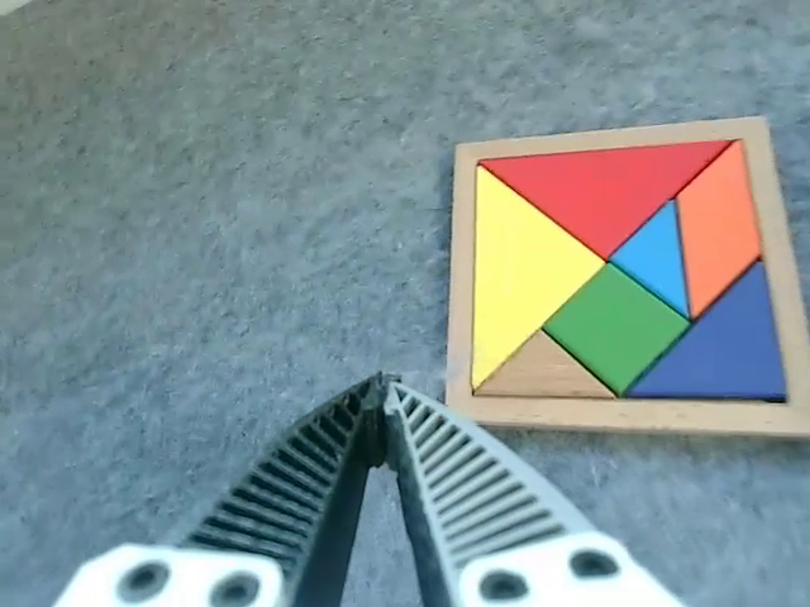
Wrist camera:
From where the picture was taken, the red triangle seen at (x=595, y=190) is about 0.22 metres away.
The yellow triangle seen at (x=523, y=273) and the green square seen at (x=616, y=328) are 0.04 metres apart.
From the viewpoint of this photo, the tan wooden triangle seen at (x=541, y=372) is 0.20 metres away.
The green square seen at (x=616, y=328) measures 0.03 metres across.
